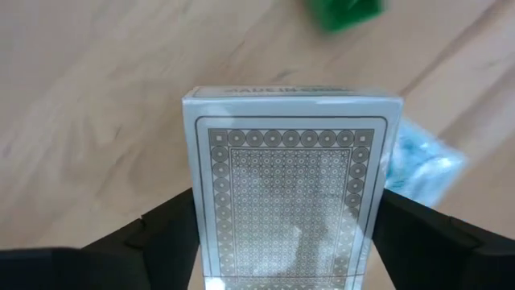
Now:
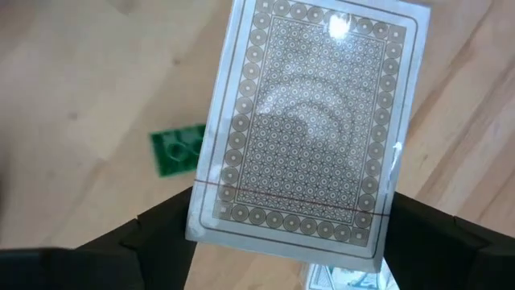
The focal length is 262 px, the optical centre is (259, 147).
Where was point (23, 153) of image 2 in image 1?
out of view
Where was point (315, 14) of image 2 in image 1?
moved
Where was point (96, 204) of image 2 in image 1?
[6, 0]
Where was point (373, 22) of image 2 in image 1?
moved
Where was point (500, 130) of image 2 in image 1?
out of view
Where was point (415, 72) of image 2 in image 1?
moved
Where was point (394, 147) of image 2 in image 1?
moved
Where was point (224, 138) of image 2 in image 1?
moved
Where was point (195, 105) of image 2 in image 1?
out of view
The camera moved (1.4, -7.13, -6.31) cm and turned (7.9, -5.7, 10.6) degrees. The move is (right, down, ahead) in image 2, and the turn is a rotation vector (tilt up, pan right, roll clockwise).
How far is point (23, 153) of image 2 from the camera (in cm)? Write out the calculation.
Same point in image 1: out of view, so can't triangulate
Estimated depth ≈ 18.8 cm
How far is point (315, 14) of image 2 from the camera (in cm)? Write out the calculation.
Same point in image 1: it moved, so can't triangulate
Estimated depth ≈ 8.5 cm
